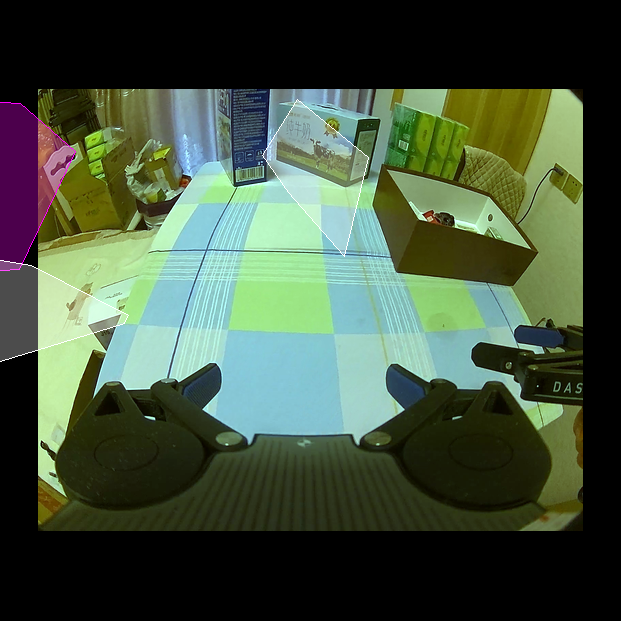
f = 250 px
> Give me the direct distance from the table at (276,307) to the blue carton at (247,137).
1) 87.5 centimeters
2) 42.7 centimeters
2
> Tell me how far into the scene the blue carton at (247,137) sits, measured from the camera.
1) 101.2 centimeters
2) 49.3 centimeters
2
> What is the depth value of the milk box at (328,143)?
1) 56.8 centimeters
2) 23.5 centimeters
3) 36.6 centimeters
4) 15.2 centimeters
1
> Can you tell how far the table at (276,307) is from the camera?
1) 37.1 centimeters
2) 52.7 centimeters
1
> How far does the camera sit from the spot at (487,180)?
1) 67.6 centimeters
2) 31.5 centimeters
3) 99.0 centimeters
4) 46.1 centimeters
1
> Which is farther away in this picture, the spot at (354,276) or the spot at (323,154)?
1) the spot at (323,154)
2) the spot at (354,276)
1
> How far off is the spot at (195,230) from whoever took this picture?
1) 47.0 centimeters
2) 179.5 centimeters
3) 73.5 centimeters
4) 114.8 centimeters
1
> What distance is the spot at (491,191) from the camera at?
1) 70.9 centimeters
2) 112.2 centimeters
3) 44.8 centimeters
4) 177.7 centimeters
1
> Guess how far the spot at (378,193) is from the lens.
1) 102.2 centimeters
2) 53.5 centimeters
2
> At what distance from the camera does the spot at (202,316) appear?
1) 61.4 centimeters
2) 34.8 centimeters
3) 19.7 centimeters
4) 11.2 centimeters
2
